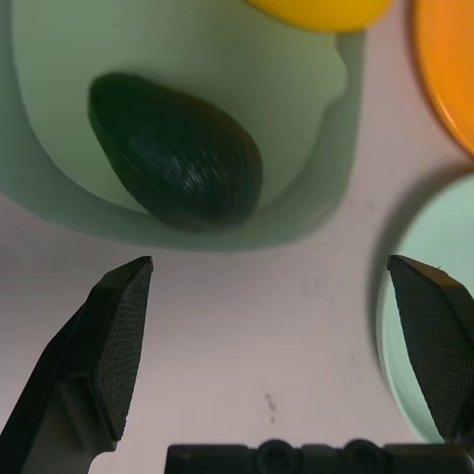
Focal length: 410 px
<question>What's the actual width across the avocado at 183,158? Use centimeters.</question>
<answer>Approx. 6.0 cm</answer>
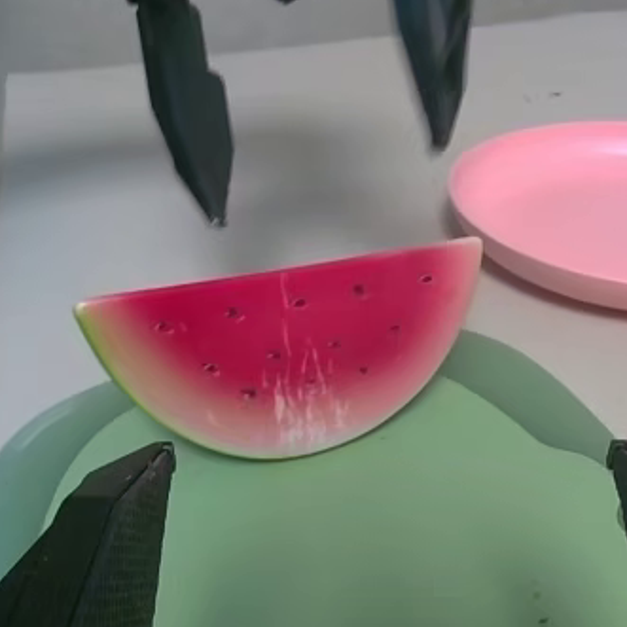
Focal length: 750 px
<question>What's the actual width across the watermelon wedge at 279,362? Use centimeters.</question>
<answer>Approx. 6.3 cm</answer>
